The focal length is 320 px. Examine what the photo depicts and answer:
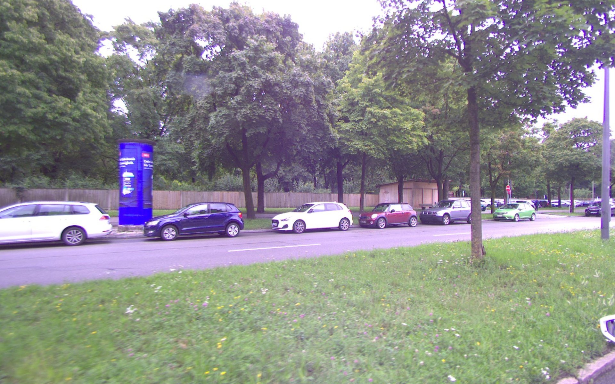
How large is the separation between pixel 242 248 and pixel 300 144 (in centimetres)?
1325

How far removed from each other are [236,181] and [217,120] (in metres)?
22.6

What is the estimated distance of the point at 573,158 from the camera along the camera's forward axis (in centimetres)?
3516

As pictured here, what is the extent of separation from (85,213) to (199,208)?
416 cm

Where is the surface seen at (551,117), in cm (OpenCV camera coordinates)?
(3765, -1155, 4908)

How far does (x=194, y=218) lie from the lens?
490 inches

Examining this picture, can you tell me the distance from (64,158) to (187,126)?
26.9 meters

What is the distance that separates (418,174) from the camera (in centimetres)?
3883

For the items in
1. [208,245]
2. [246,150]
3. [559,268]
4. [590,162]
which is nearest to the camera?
[559,268]

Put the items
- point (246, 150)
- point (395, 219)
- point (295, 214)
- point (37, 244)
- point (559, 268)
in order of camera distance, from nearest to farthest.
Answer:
point (559, 268)
point (37, 244)
point (295, 214)
point (395, 219)
point (246, 150)

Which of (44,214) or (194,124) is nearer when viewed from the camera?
(44,214)

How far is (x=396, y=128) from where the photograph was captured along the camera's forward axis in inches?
780

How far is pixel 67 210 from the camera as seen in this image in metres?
10.6

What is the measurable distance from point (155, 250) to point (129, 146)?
737cm

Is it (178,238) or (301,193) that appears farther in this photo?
(301,193)

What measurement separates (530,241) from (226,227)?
416 inches

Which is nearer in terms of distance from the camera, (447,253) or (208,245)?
(447,253)

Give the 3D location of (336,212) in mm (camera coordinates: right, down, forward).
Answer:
(1346, 897, 16171)

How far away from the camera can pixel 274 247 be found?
928 centimetres

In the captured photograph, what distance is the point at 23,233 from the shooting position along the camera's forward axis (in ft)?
32.7

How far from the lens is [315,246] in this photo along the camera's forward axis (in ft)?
31.1

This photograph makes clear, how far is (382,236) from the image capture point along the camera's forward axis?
1195 centimetres

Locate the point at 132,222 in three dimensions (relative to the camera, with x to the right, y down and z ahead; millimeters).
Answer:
(-7907, 1230, 14058)
